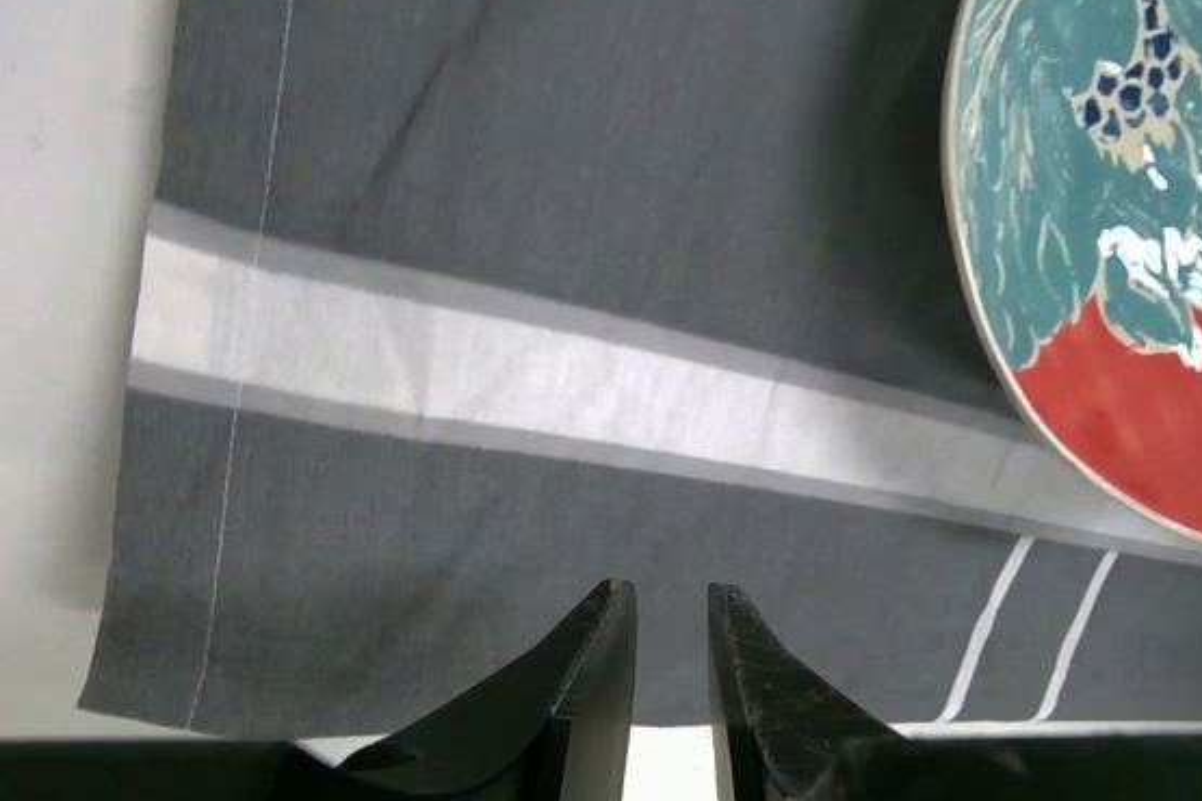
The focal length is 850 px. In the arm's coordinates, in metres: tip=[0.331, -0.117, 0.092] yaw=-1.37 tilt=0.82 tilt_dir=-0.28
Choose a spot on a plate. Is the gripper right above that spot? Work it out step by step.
Plate: at (1192, 256)
Going straight down, the gripper lands at: (543, 521)
Gap right in the image ≈ 0.183 m
Gap up in the image ≈ 0.069 m
Image right, in the arm's axes = (cos(yaw), sin(yaw)) = (cos(-1.37), sin(-1.37)) = (0.199, -0.980)
Image up, in the arm's axes = (-sin(yaw), cos(yaw)) = (0.980, 0.199)
Move = gap right · image right + gap up · image up = 0.183 · (0.199, -0.980) + 0.069 · (0.980, 0.199) = (0.104, -0.166) m
Goal = tip + move = (0.331, -0.117) + (0.104, -0.166) = (0.435, -0.283) m
Distance to move = √(0.104² + (-0.166)²) = 0.196 m
Lined up (within 0.02 m)? 0.196 ≥ 0.02, so no
